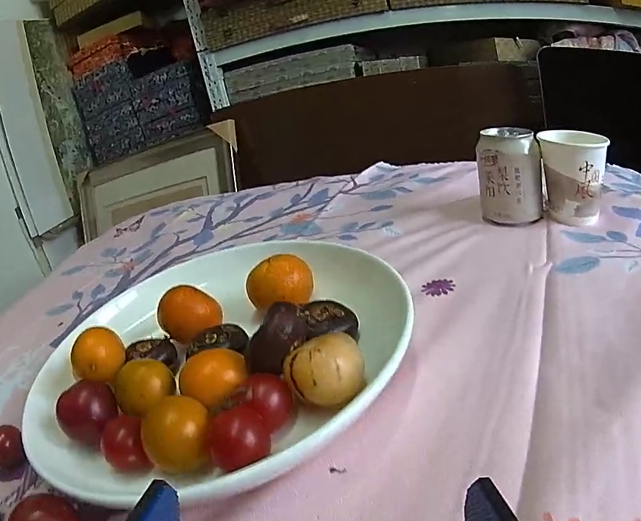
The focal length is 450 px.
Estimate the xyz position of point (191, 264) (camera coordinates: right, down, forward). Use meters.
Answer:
(-0.110, 0.001, 0.380)

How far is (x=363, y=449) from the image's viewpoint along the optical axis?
0.201m

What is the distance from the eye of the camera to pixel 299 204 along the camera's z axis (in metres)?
0.595

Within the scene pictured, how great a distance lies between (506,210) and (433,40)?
1022mm

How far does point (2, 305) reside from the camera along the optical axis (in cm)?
123.6

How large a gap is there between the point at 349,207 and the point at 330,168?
0.766 meters

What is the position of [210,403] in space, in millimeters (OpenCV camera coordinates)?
(-57, 72, 219)

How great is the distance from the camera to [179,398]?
20.3 cm

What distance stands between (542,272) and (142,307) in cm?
31.9

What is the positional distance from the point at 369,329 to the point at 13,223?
1509 mm

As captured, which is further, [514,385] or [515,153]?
[515,153]

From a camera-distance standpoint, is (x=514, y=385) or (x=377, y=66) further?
(x=377, y=66)

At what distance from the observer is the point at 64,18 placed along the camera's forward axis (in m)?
1.348

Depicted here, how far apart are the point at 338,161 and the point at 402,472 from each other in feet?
3.778

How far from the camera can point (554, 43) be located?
102.0 cm

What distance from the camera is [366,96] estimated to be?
46.89 inches

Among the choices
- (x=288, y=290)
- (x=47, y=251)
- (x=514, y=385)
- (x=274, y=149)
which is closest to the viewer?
(x=514, y=385)

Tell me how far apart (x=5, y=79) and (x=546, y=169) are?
5.399ft

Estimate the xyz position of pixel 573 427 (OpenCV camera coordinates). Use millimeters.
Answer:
(118, 71, 176)

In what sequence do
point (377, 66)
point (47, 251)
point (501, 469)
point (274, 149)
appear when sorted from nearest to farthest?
point (501, 469)
point (377, 66)
point (274, 149)
point (47, 251)

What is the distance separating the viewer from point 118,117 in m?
1.518

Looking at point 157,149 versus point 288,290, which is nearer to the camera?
point 288,290

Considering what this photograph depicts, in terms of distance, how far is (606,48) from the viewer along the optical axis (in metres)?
0.937
